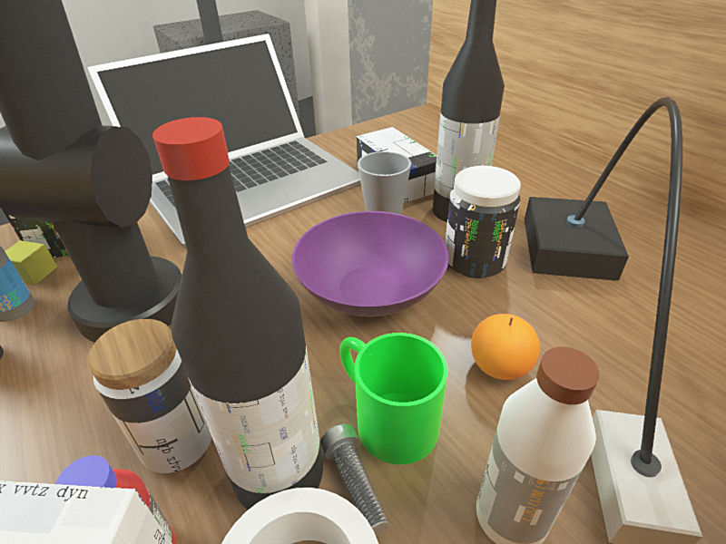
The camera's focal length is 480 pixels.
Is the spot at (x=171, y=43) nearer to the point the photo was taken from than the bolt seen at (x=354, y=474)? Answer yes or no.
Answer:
no
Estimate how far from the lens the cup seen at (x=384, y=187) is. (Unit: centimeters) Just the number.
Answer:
64.3
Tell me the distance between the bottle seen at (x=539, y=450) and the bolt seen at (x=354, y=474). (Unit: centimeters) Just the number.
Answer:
15.9
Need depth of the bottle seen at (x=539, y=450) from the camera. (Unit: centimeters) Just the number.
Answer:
27.3
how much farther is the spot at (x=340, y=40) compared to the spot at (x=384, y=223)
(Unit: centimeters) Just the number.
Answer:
179.2
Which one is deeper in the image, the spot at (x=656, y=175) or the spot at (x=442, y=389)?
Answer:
spot at (x=656, y=175)
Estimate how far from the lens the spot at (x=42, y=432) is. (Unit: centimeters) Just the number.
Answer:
43.7
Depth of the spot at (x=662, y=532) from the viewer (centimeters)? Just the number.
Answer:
33.0
